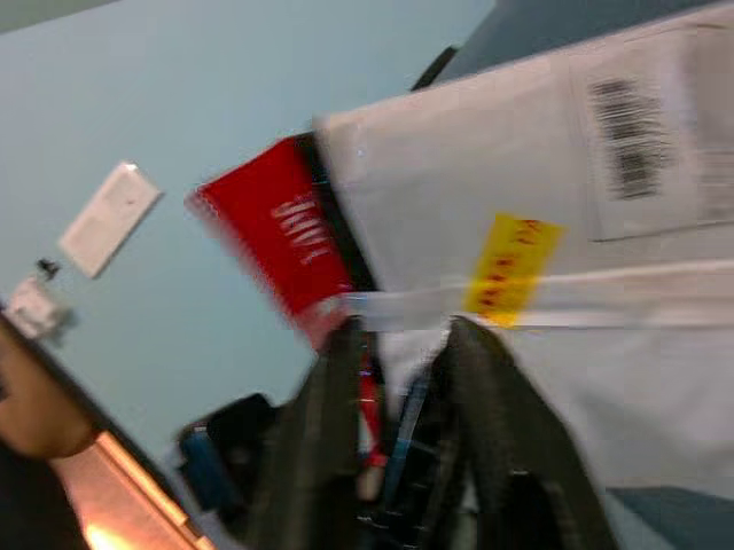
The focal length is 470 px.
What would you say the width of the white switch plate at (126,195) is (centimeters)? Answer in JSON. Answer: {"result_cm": 7.8}
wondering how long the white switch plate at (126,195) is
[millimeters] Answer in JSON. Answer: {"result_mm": 169}
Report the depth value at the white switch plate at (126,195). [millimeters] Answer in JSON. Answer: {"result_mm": 706}
